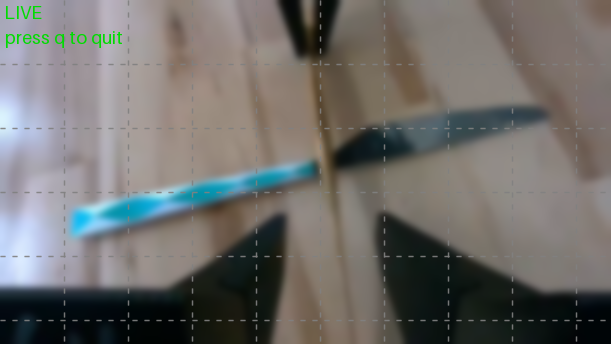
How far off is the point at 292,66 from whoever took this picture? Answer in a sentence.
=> The estimated depth of the point at 292,66 from the camera is 0.163 m.
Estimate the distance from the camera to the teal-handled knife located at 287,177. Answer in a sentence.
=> The teal-handled knife located at 287,177 appears at a camera distance of 0.140 m.
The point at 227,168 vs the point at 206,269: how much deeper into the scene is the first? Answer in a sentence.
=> The range offset of the point at 227,168 beyond the point at 206,269 is 0.085 m.
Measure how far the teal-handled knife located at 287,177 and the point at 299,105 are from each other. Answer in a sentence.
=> The segment joining the teal-handled knife located at 287,177 and the point at 299,105 has a length of 0.039 m.
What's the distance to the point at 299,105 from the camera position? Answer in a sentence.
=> The estimated depth of the point at 299,105 from the camera is 0.156 m.
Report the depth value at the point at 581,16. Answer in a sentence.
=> Seen from the camera, the point at 581,16 lies at a depth of 0.149 m.
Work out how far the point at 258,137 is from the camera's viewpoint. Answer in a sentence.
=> The point at 258,137 is at a depth of 0.153 m.
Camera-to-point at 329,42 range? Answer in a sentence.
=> In camera coordinates, the point at 329,42 has a depth of 0.165 m.
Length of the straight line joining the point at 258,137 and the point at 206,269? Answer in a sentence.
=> The distance from the point at 258,137 to the point at 206,269 is 0.096 m.
